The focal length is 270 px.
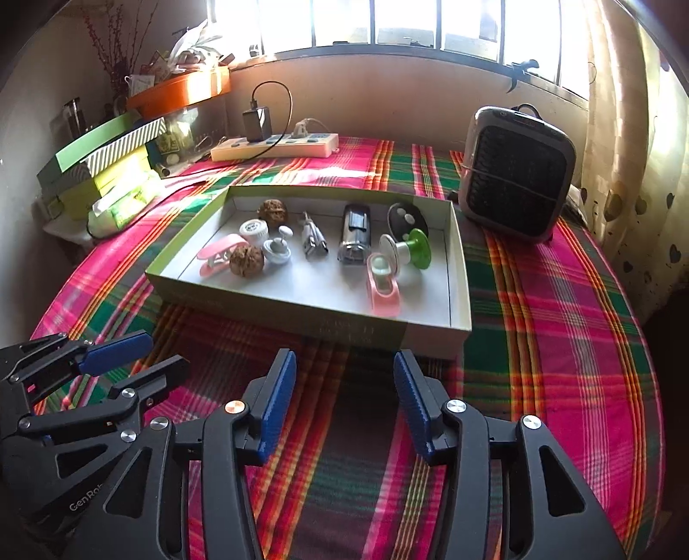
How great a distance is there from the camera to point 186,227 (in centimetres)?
21.3

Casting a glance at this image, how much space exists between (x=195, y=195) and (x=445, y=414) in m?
0.41

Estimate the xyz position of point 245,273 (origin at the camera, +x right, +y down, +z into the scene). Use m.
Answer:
(-0.076, -0.012, 0.200)

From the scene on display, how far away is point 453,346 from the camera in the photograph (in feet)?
0.48

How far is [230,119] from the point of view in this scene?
0.56 meters

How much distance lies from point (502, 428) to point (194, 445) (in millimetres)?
97

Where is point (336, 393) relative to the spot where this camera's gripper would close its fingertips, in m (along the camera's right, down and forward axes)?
(-0.004, 0.025, 0.019)

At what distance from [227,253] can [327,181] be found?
181mm

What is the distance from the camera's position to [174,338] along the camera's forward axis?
6.88 inches

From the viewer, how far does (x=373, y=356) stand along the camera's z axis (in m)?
0.16

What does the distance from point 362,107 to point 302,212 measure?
0.40m

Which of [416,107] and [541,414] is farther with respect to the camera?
[416,107]

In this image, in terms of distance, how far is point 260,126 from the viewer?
0.41m

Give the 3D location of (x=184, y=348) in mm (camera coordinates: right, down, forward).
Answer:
(-117, 44, 169)

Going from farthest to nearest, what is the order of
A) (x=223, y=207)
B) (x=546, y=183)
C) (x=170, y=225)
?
(x=170, y=225) → (x=223, y=207) → (x=546, y=183)

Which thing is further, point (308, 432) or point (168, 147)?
point (168, 147)

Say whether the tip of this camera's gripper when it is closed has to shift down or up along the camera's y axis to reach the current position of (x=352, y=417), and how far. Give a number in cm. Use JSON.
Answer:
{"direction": "down", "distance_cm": 3.6}

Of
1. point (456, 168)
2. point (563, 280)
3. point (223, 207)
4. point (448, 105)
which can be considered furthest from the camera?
point (448, 105)

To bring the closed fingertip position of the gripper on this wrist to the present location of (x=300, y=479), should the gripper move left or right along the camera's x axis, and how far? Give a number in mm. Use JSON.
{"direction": "left", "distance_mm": 23}

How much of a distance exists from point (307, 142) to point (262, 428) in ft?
1.44

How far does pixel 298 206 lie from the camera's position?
0.27m

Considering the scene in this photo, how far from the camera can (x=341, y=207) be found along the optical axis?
25.8cm

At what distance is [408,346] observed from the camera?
15.4cm

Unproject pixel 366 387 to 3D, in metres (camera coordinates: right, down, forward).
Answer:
(0.015, 0.059, 0.150)

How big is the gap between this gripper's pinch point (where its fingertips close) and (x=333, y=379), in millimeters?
32

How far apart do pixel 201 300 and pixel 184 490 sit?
145mm

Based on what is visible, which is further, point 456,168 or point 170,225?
point 456,168
